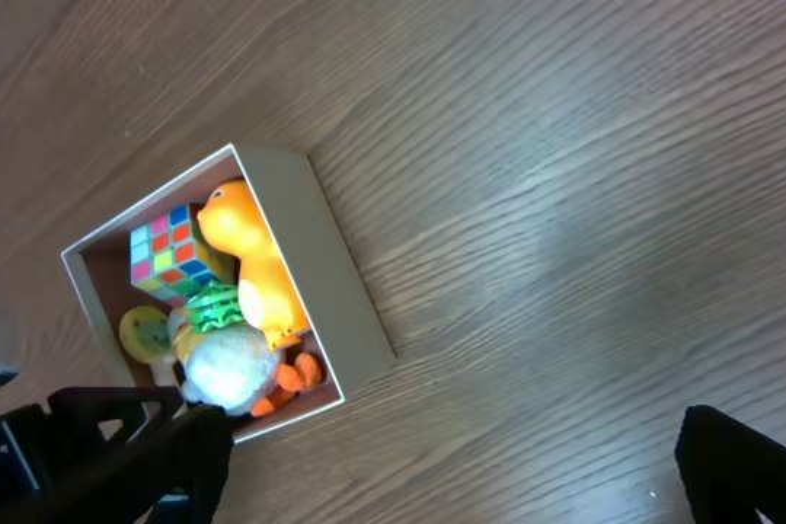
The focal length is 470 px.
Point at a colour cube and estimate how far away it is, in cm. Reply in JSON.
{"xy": [178, 264], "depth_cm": 36.3}
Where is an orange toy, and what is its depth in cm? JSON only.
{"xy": [236, 232], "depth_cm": 36.0}
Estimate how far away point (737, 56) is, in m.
0.31
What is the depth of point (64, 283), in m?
0.51
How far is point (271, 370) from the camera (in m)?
0.38
